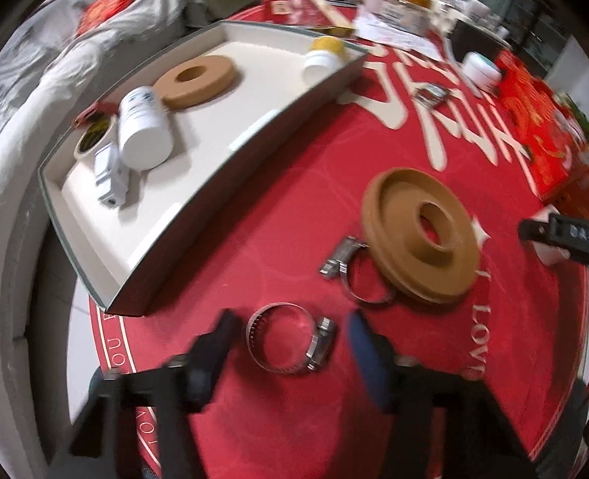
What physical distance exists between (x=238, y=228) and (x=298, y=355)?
8.0cm

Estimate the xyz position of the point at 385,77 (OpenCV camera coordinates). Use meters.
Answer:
(0.099, -0.179, 0.203)

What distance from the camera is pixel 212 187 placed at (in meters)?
0.117

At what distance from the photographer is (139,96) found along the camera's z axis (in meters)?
0.129

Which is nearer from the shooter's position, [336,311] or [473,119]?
[336,311]

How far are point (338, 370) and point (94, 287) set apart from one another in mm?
142

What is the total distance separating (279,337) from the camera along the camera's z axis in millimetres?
118

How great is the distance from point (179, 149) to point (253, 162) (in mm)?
68

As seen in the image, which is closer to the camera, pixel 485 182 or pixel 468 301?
pixel 468 301

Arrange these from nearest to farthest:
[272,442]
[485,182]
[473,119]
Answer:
[272,442], [485,182], [473,119]

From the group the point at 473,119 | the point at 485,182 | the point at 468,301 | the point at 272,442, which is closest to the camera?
the point at 272,442

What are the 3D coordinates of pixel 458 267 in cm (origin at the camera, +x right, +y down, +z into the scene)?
(10.1, 1.6, 12.1)

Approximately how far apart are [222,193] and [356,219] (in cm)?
8.1

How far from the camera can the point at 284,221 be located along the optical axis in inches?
5.55

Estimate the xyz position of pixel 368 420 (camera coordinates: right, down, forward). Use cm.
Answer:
(4.3, 10.1, 10.1)

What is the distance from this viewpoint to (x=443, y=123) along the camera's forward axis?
0.598 feet

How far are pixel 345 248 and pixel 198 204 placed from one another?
0.264 feet

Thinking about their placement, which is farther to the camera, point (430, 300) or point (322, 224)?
point (322, 224)

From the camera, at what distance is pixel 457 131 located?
180mm

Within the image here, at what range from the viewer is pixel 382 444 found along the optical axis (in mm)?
95

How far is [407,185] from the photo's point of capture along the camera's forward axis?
0.135 meters

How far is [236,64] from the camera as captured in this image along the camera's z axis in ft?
0.666

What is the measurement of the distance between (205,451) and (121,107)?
255 millimetres
